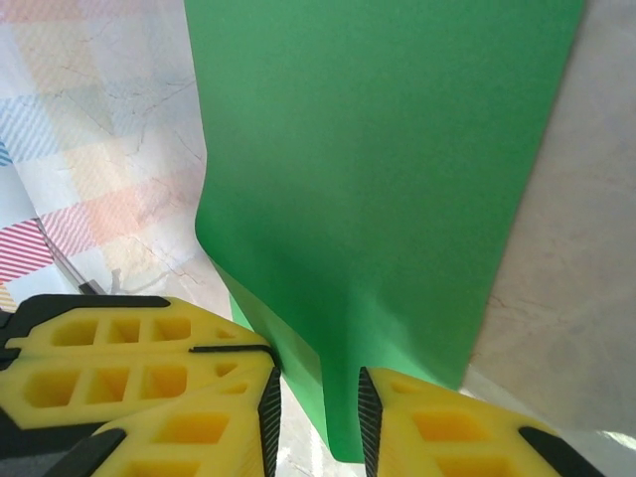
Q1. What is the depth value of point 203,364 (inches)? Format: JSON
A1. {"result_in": 3.9}

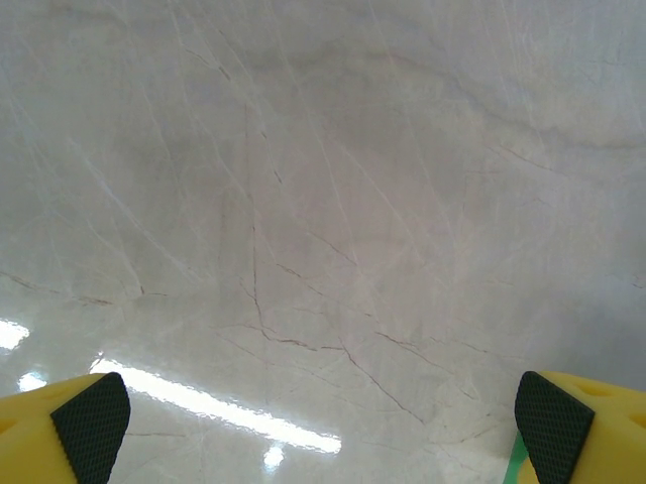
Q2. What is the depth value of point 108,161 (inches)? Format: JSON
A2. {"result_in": 5.0}

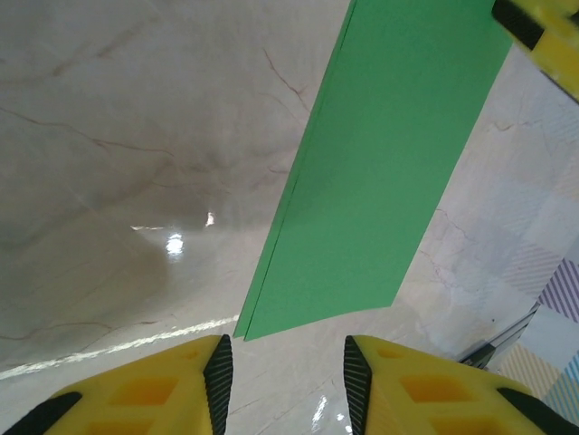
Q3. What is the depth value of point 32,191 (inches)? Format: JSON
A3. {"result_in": 2.7}

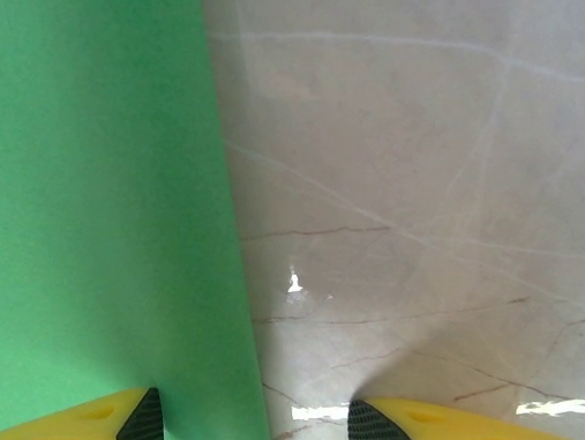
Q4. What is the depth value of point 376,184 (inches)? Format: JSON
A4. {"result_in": 2.6}

